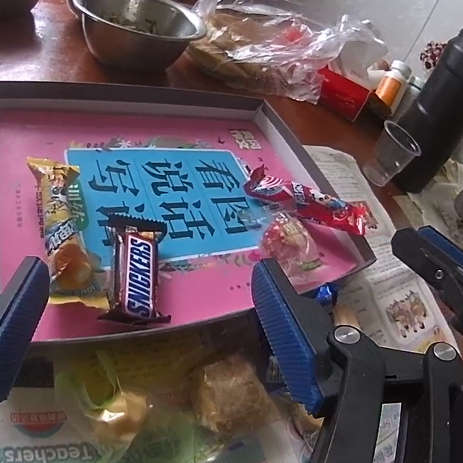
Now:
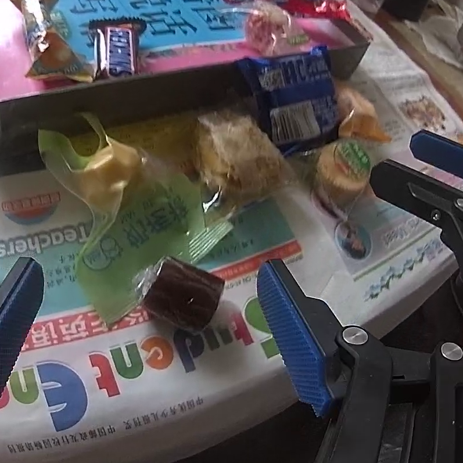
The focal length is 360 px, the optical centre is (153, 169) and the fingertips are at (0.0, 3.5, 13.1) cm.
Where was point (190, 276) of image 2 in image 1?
out of view
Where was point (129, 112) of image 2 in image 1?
[139, 342]
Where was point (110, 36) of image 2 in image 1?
[130, 250]
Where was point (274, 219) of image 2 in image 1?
[251, 446]
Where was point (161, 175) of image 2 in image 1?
[163, 419]
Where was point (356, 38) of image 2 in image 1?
[365, 252]
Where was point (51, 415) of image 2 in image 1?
out of view
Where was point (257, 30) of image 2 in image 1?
[273, 248]
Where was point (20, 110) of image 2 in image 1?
[36, 346]
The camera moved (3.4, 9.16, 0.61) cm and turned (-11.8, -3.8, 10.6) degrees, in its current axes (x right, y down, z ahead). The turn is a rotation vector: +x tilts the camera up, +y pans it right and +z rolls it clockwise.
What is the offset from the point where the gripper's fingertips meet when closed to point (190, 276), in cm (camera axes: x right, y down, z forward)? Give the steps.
Same point in image 1: out of view, so can't triangulate
Depth by eye: about 13.8 cm
Right of the camera: about 1.4 cm
Down from the camera: about 4.3 cm
Offset = (right, down, depth) - fingertips = (1.4, 4.3, 13.8) - (0.0, 3.5, 13.1) = (1.4, 0.8, 0.7) cm
Would closing now pinch that exact spot? yes
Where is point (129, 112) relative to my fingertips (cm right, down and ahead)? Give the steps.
Same point in image 1: (139, 342)
Lens distortion: too large to triangulate
Depth by eye: about 20.3 cm
Right of the camera = (x - centre x) * depth / focal length = (129 - 153) * 20.3 / 360 = -1.4 cm
Down from the camera = (y - centre y) * depth / focal length = (112 - 169) * 20.3 / 360 = -3.2 cm
Offset = (right, down, depth) - fingertips = (-1.4, -3.2, 20.3) - (0.0, 3.5, 13.1) = (-1.4, -6.7, 7.2) cm
Would closing now pinch that exact spot? no
